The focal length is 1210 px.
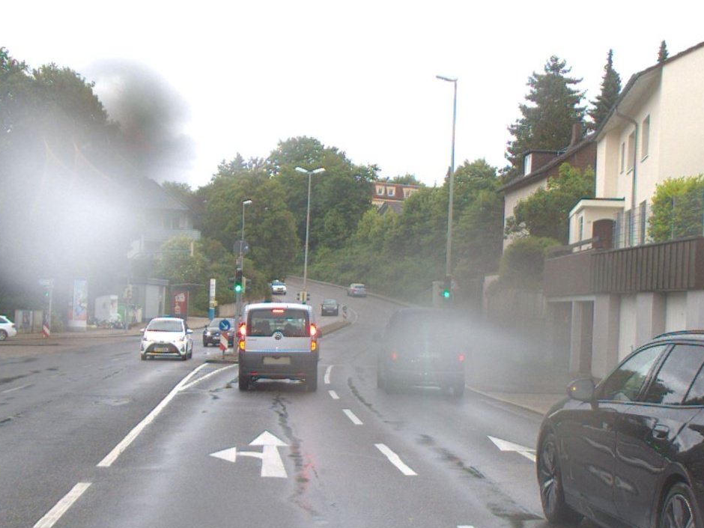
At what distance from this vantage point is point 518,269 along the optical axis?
50.4m

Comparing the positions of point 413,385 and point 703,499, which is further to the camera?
point 413,385

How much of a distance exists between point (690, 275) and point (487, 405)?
729 cm

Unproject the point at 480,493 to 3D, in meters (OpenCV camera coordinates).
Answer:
(1.18, 2.02, 11.11)

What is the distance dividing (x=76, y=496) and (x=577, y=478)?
423cm

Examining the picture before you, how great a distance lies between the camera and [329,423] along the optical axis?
59.5 ft

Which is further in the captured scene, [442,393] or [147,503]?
[442,393]

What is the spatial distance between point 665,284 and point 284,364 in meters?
9.68

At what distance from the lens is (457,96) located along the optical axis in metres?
46.0

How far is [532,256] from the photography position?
49.7 meters

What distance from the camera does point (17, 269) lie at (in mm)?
73472

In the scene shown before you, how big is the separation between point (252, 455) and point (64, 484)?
2.95m

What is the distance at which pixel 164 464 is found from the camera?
12556mm

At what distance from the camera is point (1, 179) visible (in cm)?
7349

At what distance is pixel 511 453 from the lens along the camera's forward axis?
14.4m

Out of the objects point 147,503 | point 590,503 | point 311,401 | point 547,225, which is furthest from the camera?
point 547,225

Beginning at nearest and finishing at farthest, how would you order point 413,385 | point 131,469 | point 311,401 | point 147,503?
1. point 147,503
2. point 131,469
3. point 311,401
4. point 413,385

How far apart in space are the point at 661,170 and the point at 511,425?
21471mm

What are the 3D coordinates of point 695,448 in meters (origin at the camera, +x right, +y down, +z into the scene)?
(1.58, 0.81, 5.60)

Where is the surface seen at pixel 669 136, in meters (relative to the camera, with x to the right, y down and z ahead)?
(9.95, -3.77, 38.55)

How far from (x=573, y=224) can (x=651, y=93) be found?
1101 centimetres

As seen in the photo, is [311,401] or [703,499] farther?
[311,401]

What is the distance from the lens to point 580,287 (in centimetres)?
3798
